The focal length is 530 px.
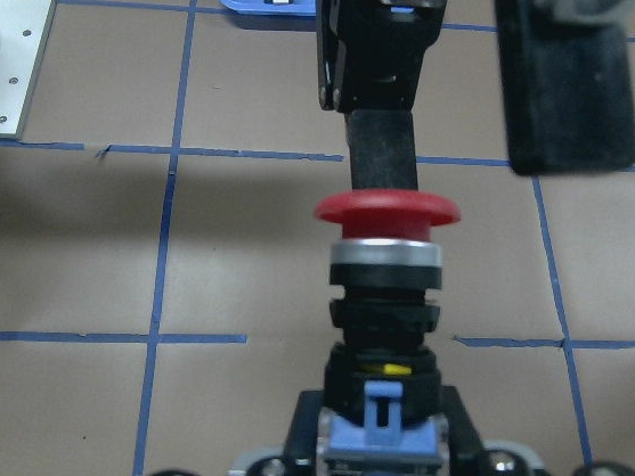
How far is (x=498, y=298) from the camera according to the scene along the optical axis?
24.96 inches

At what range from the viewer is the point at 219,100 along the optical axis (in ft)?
2.356

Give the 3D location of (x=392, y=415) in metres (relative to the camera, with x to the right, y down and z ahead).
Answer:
(0.017, 0.041, 0.123)

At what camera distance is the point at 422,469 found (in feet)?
0.375

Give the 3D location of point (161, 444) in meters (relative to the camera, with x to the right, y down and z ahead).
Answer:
(-0.159, 0.212, 0.551)

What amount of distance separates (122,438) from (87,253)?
0.213 meters

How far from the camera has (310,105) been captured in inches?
28.49

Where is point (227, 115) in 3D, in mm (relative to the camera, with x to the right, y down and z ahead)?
(-120, -164, 710)

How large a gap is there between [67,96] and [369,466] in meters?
0.719

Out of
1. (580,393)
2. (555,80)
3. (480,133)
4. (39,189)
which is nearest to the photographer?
(555,80)

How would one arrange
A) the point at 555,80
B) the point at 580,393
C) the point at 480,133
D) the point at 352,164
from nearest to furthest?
the point at 555,80, the point at 352,164, the point at 580,393, the point at 480,133

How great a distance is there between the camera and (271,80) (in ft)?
2.418

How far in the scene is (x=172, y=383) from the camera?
0.575 metres

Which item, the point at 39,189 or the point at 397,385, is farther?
the point at 39,189

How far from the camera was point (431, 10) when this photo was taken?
7.32 inches

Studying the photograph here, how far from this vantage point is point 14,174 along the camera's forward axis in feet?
2.154

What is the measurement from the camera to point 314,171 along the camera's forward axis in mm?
685

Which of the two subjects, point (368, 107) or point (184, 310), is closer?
point (368, 107)

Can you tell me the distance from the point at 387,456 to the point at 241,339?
0.493 metres

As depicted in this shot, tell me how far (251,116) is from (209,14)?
0.621 feet

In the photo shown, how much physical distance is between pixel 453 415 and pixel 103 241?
0.572 metres

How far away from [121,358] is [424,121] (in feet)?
1.592
